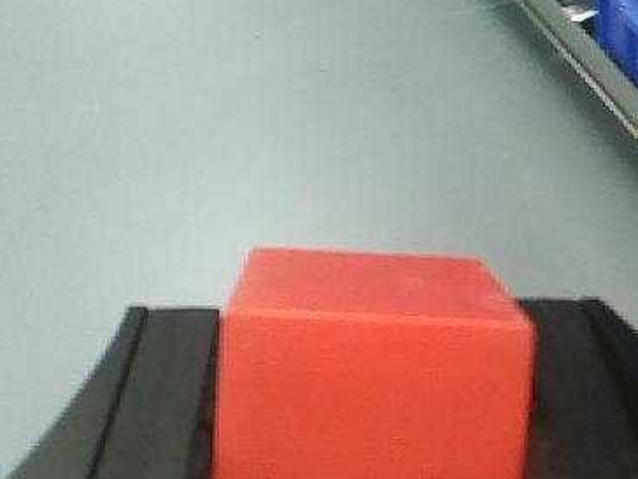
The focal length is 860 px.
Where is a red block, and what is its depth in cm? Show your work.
Location: (375, 371)
Edge pixels: (218, 411), (526, 426)
Size in pixels = sqrt((526 - 218)^2 + (426 - 411)^2) = 308 px
True size: about 3.5 cm
Depth = focal length * true size / size in pixels = 860 * 3.5 / 308 = 9.8 cm
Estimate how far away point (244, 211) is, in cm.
135.9
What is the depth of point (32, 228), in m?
1.402
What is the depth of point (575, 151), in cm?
135.5
